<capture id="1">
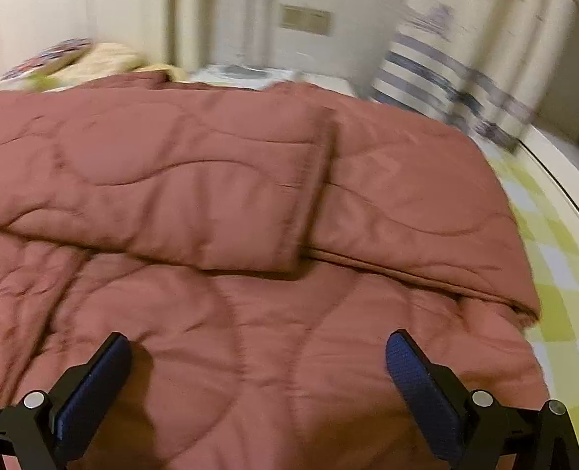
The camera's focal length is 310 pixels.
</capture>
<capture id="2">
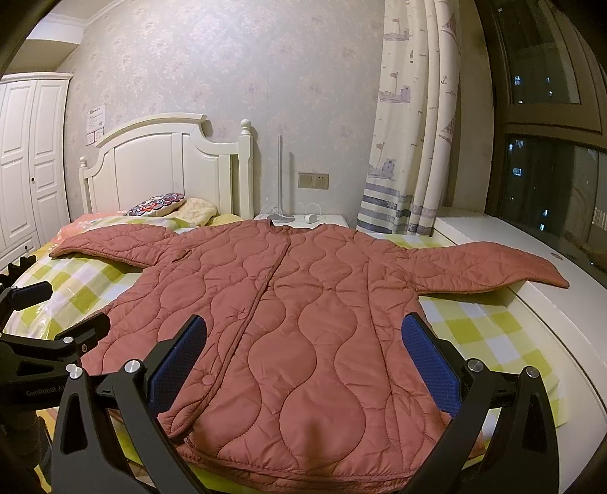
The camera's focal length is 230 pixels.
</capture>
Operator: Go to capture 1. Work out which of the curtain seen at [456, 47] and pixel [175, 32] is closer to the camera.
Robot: curtain seen at [456, 47]
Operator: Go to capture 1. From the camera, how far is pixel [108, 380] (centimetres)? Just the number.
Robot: 7.8
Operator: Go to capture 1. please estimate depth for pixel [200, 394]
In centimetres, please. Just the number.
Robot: 9.7
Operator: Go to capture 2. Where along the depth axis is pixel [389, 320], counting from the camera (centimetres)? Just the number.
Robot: 29.2
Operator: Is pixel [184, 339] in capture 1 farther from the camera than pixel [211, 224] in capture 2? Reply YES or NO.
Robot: NO
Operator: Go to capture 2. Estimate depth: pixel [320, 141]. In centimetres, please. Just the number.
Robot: 123.5
